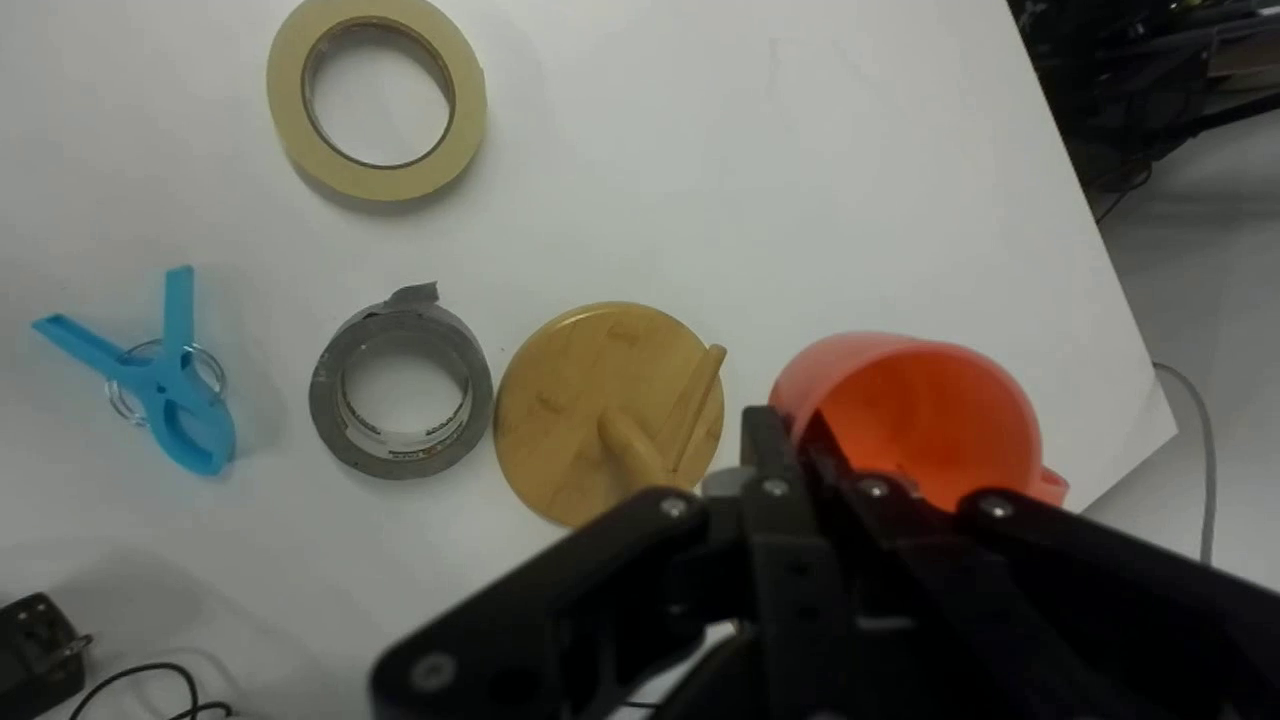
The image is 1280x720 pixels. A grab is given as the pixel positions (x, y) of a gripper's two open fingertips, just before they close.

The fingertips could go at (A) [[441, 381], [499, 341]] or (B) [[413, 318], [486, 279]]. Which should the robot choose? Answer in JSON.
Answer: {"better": "A", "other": "finger_hits_object"}

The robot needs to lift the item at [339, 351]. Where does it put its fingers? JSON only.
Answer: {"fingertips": [[297, 377], [363, 381]]}

